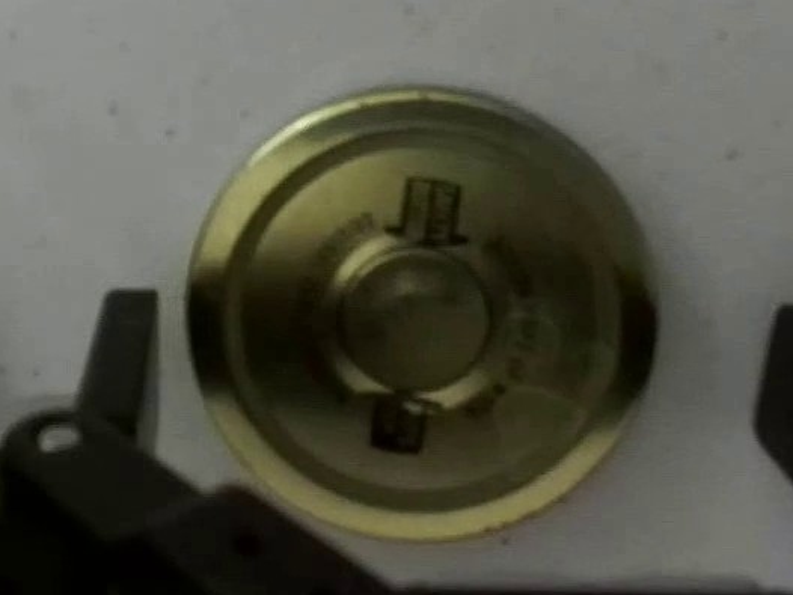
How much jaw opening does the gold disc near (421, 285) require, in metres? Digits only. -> 0.068
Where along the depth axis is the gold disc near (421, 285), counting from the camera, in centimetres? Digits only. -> 16.0
